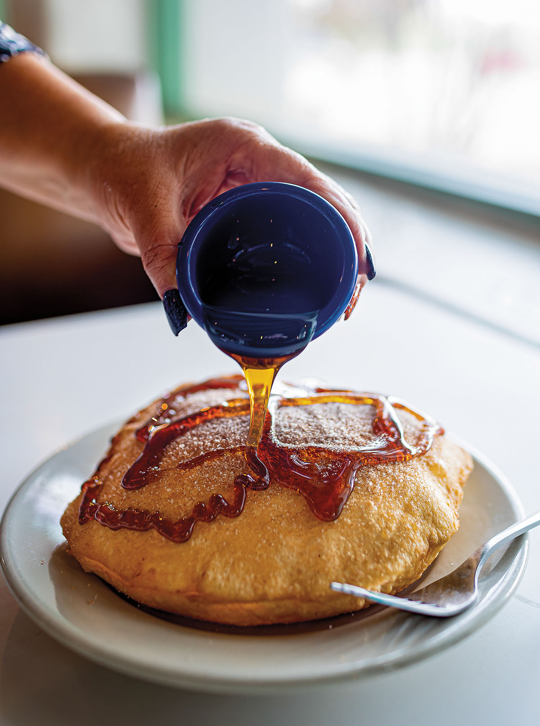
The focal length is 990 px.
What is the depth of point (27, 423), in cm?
58.2
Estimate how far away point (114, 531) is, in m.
0.413
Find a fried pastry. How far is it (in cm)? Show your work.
Position in the image: (279, 530)
Opposite edges: (61, 524), (465, 480)
Size in the image = √((465 - 61)² + (524 - 480)²) = 406 px
True size ≈ 17.0 cm
Distance = focal length × true size / size in the image = 990 × 17.0 / 406 = 41.5 cm
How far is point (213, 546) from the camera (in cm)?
39.6
